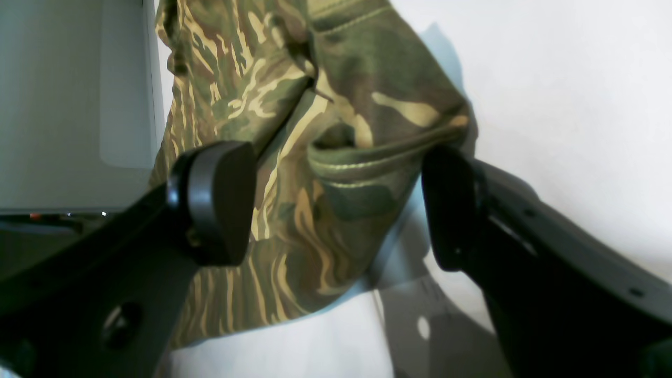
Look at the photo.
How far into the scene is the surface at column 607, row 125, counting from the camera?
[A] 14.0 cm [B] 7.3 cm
B
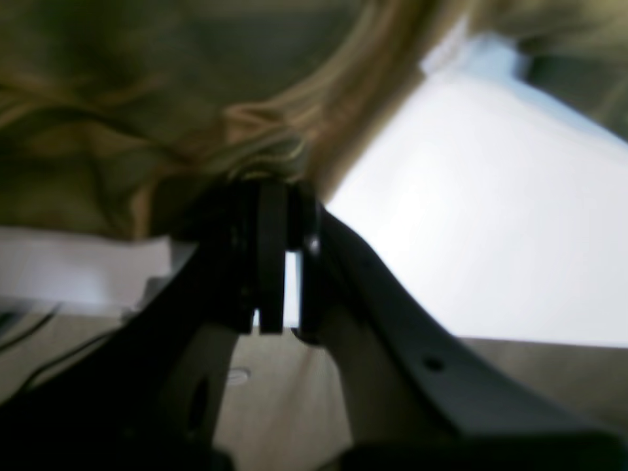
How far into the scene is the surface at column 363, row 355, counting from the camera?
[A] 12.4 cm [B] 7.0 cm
B
